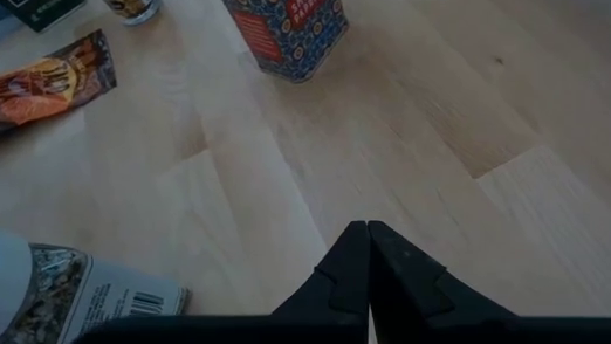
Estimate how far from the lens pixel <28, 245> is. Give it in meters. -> 0.135
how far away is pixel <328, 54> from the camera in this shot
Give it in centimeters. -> 27.0
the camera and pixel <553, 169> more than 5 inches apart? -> Yes
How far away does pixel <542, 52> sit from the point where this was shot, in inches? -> 8.9
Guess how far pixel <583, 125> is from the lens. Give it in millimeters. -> 198
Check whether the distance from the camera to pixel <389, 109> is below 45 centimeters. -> Yes
